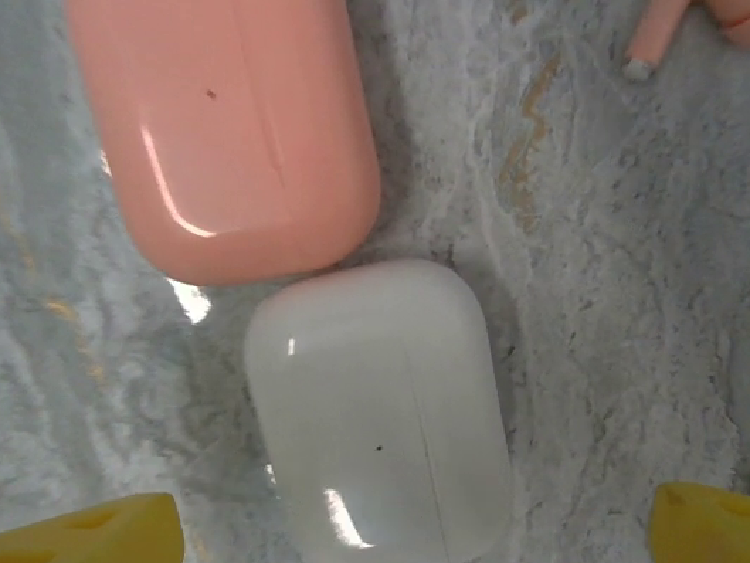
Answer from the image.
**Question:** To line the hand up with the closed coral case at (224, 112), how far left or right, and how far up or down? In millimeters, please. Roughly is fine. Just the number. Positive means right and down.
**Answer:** -30, -62

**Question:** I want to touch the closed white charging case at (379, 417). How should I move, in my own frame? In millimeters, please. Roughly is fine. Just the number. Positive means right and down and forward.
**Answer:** -6, -13, 10

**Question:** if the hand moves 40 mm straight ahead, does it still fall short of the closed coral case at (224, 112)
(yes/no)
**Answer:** no

